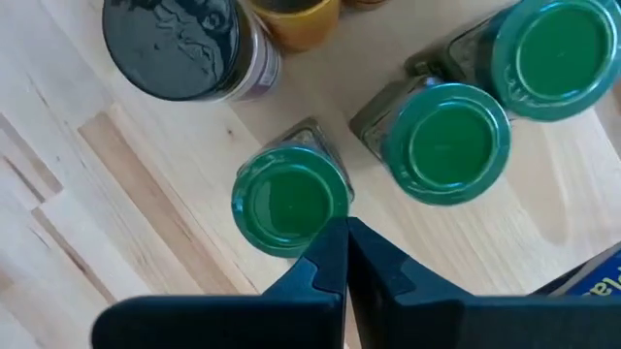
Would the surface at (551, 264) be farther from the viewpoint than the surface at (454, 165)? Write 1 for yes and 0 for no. 1
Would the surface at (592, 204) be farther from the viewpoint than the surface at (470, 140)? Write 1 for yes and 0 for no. 1
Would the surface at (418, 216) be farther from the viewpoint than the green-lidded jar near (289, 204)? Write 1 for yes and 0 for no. 1
